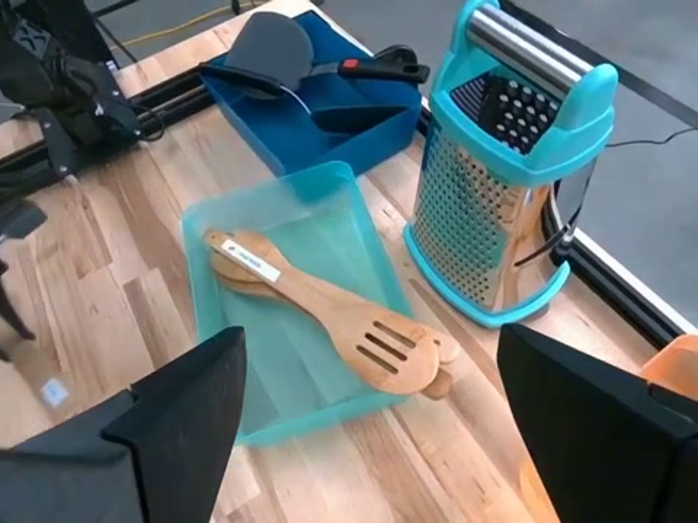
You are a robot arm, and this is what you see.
am i left of the box grater near (500, 189) Answer: yes
gripper to the wooden spoon near (255, 265): go left or go right? Answer: left
For alignment with the wooden slotted spatula near (370, 346), how much vertical motion in the tool frame does the gripper need? Measure in millimetres. Answer: down: 142 millimeters
How far off is the box grater near (500, 189) from whoever took this picture? Measure in millimetres. Answer: about 324 millimeters
Question for the scene: gripper goes 800 millimeters ahead in its facing direction — is the wooden spoon near (255, 265) still beyond it? Answer: no
